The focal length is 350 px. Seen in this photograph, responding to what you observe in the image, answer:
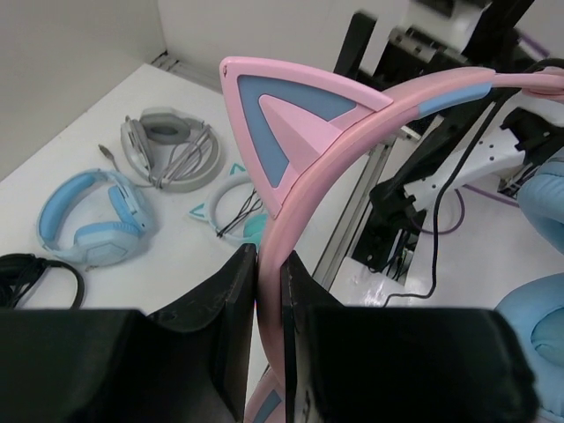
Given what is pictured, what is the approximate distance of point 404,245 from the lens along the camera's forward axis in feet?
2.39

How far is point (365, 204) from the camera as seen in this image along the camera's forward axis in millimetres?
800

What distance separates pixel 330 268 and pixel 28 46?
29.35 inches

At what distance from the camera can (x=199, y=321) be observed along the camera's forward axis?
0.07 meters

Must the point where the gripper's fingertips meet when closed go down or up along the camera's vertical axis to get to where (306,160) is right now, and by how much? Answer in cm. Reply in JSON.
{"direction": "up", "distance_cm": 3.4}

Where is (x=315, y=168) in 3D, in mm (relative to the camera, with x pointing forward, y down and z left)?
(112, -15, -11)

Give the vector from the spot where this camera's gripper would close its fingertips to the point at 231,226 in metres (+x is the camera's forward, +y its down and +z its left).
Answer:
(0.577, 0.009, 0.100)

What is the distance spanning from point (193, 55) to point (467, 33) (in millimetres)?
898

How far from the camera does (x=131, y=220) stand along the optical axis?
0.64 m

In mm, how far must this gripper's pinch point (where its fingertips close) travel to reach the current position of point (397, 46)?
250

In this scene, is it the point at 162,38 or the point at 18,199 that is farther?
the point at 162,38

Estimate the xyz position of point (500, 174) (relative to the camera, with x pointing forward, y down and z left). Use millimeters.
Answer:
(844, -98, -539)

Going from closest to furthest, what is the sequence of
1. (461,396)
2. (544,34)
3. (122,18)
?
(461,396)
(544,34)
(122,18)

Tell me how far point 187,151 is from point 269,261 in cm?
72.1

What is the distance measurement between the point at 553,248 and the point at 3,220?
1.18m

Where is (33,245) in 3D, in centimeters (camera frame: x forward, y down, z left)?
(67.9, 6.1, 49.2)

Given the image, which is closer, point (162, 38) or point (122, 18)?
point (122, 18)

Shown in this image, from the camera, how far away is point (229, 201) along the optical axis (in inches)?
30.14

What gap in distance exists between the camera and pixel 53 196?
68.7 cm

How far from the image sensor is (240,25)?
855 millimetres

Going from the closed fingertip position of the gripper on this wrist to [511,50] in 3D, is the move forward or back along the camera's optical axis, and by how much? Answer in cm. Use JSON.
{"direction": "forward", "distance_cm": 20.1}

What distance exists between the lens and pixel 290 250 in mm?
124

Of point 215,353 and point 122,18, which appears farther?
point 122,18

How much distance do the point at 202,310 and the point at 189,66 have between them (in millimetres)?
1080

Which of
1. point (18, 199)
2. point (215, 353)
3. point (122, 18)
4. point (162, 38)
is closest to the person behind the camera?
point (215, 353)

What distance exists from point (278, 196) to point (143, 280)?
0.62 m

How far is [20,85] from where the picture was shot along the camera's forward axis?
696 millimetres
